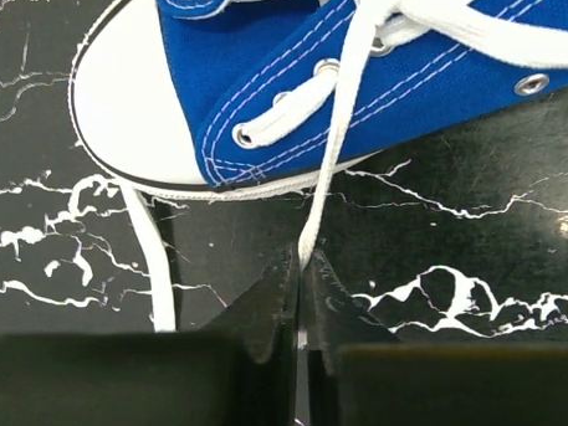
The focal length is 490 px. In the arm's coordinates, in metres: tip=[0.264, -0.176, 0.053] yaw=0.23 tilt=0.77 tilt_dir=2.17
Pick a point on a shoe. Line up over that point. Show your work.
Shoe: at (276, 52)
Spot straight below the gripper: (343, 231)
Gap right in the image: about -0.005 m
Gap up in the image: about 0.061 m
Image right, in the arm's axes = (cos(yaw), sin(yaw)) = (cos(0.23), sin(0.23)) = (0.974, 0.228)
Image up, in the arm's axes = (-sin(yaw), cos(yaw)) = (-0.228, 0.974)
Move = gap right * image right + gap up * image up = -0.005 * (0.974, 0.228) + 0.061 * (-0.228, 0.974) = (-0.019, 0.058) m
Target = tip + move = (0.264, -0.176) + (-0.019, 0.058) = (0.245, -0.118) m
Distance to move = sqrt((-0.019)^2 + 0.058^2) = 0.061 m
Already lined up (within 0.02 m)? 0.061 >= 0.02, so no
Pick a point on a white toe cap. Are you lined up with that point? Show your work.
White toe cap: at (129, 118)
Spot straight below the gripper: (343, 231)
Gap right in the image: about -0.062 m
Gap up in the image: about 0.042 m
Image right, in the arm's axes = (cos(yaw), sin(yaw)) = (cos(0.23), sin(0.23)) = (0.974, 0.228)
Image up, in the arm's axes = (-sin(yaw), cos(yaw)) = (-0.228, 0.974)
Move = gap right * image right + gap up * image up = -0.062 * (0.974, 0.228) + 0.042 * (-0.228, 0.974) = (-0.070, 0.027) m
Target = tip + move = (0.264, -0.176) + (-0.070, 0.027) = (0.194, -0.149) m
Distance to move = sqrt((-0.070)^2 + 0.027^2) = 0.075 m
Lined up (within 0.02 m)? 0.075 >= 0.02, so no
